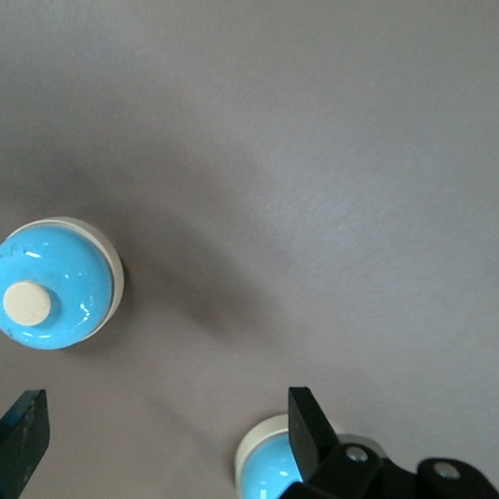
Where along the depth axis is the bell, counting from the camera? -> 17.3 centimetres.
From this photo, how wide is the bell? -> 6.3 centimetres.
